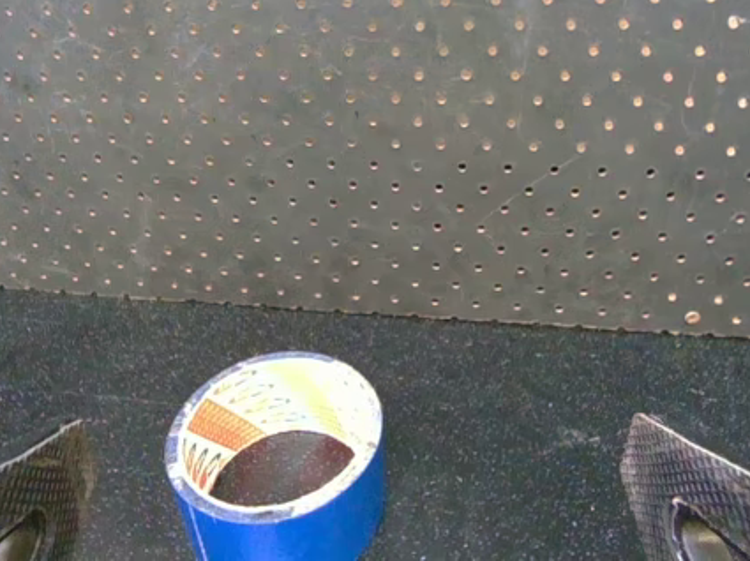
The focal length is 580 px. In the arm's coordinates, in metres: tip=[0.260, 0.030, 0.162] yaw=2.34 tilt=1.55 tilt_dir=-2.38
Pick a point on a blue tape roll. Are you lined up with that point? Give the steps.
Blue tape roll: at (274, 456)
Going straight down, the gripper lands: below the image
Gap right in the image ≈ -0.051 m
Gap up in the image ≈ 0.130 m
Image right, in the arm's axes = (cos(yaw), sin(yaw)) = (cos(2.34), sin(2.34)) = (-0.696, 0.718)
Image up, in the arm's axes = (-sin(yaw), cos(yaw)) = (-0.718, -0.696)
Move = gap right × image right + gap up × image up = -0.051 × (-0.696, 0.718) + 0.130 × (-0.718, -0.696) = (-0.058, -0.127) m
Target = tip + move = (0.260, 0.030) + (-0.058, -0.127) = (0.202, -0.097) m
Length of the move = √((-0.058)² + (-0.127)²) = 0.140 m
Lined up (within 0.02 m)? 0.140 ≥ 0.02, so no
